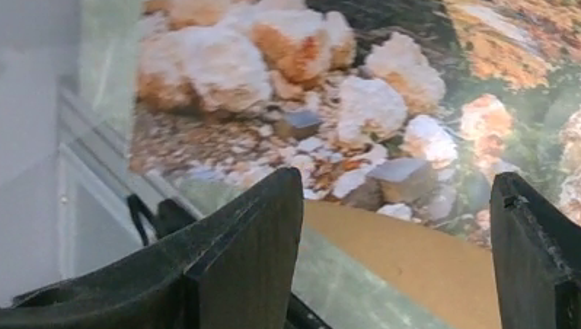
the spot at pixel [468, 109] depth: 32.3 centimeters
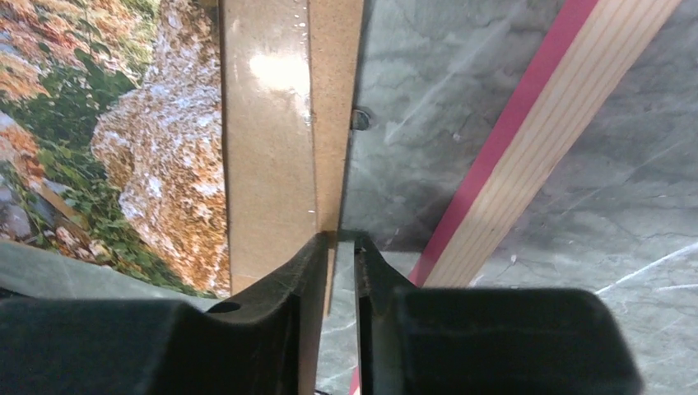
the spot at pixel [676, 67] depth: 9.3 centimeters
